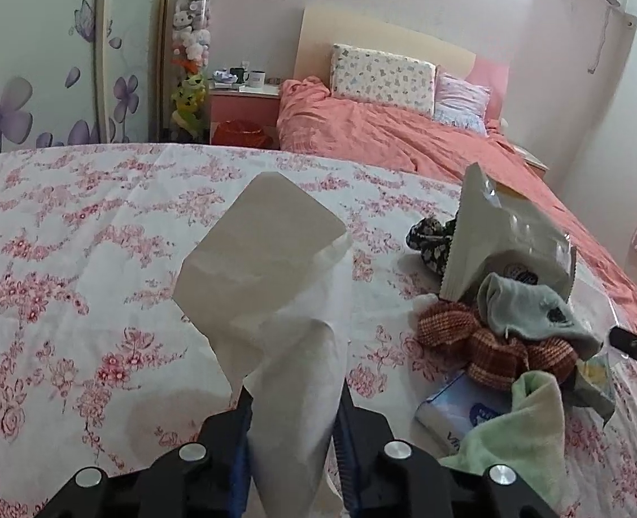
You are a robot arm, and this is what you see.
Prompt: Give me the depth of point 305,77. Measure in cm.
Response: ~203.2 cm

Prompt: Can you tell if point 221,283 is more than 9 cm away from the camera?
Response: yes

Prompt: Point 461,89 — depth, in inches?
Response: ~80.8 in

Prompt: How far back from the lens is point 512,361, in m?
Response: ~0.152 m

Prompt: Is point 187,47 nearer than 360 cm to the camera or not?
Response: yes

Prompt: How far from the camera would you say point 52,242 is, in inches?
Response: ~8.4 in

